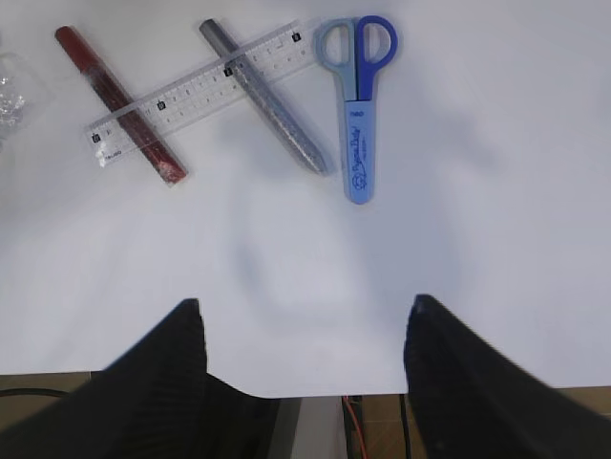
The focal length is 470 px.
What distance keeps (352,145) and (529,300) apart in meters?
0.16

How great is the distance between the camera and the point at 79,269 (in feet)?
1.11

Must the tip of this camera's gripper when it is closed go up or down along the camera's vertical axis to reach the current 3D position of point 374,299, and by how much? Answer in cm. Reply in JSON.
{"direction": "down", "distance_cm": 3.6}

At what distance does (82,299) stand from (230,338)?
11.1cm

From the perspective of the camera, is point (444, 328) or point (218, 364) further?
point (218, 364)

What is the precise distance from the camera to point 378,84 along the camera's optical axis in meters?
0.32

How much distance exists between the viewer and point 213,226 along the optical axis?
1.085 feet

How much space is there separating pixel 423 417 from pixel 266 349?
0.24m

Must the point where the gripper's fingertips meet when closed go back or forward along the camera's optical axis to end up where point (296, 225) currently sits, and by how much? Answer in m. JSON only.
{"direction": "forward", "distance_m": 0.205}

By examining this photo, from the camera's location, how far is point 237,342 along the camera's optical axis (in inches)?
13.13

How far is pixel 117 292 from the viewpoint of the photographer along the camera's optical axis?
0.34m

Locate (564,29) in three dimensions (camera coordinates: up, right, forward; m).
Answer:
(0.118, 0.167, 0.307)

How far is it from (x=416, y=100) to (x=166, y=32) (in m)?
0.18

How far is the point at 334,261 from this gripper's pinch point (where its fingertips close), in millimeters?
206

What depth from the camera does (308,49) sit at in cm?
30.7

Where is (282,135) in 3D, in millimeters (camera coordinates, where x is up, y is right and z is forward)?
(51, -17, 315)

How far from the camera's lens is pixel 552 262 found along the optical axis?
315mm

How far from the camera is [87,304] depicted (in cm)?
34.0

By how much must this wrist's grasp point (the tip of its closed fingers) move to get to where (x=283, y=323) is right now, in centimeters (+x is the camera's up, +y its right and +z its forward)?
(-5.4, -1.6, 20.9)

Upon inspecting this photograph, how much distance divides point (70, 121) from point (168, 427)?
0.987ft

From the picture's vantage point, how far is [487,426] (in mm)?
73

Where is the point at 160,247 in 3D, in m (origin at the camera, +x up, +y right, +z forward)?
(-0.025, -0.104, 0.334)

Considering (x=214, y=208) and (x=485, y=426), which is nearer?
(x=485, y=426)

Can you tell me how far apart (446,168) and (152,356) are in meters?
0.27

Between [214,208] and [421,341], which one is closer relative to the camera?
[421,341]

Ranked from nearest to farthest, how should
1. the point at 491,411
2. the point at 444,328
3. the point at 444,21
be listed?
the point at 491,411, the point at 444,328, the point at 444,21

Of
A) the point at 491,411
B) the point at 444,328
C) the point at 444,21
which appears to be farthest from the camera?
the point at 444,21
